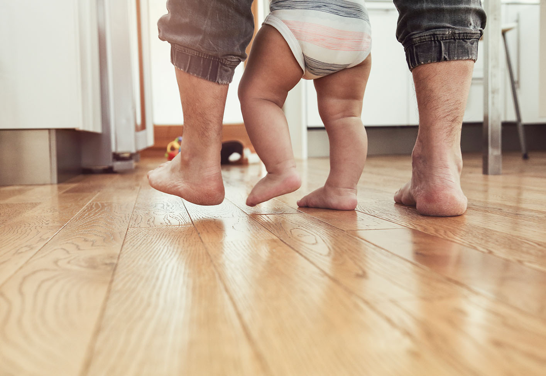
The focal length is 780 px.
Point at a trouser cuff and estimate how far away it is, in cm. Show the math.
Location: (441, 47)
Opposite edges: (405, 51), (477, 43)
Apparent size = sqrt((477 - 405)**2 + (51 - 43)**2) = 72 px
Real size ~ 13.5 cm
Depth = focal length * real size / apparent size = 780 * 13.5 / 72 = 146.2 cm
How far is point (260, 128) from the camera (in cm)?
148.1
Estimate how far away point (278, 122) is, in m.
1.484
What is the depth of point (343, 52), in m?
1.475
